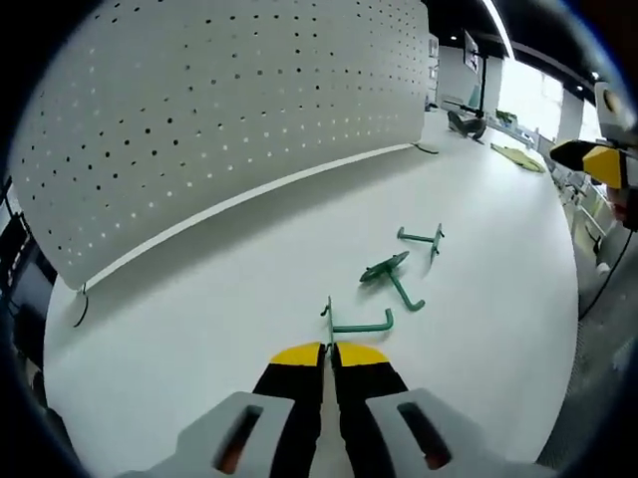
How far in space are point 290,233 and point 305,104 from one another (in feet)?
0.550

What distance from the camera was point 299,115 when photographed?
0.749 ft

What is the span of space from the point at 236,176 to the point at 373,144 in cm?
24.3

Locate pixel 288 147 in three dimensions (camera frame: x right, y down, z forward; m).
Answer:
(-0.046, -0.124, 0.250)

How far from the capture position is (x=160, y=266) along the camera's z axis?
173mm

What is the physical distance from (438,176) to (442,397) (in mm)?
315

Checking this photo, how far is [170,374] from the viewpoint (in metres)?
0.099

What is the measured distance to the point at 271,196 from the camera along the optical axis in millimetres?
256

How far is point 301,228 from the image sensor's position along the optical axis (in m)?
0.208

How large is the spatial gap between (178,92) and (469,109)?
214.7 centimetres

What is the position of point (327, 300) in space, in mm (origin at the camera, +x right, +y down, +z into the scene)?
(2, 41, 150)

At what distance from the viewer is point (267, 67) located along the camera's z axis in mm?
165

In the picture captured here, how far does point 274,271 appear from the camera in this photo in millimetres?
170

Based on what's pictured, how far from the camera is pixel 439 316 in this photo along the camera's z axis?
0.134 metres

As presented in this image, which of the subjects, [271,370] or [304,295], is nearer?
[271,370]

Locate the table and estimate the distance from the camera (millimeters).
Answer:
(199,319), 135 millimeters

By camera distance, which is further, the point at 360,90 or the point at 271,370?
the point at 360,90

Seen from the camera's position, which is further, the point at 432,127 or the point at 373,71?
the point at 432,127
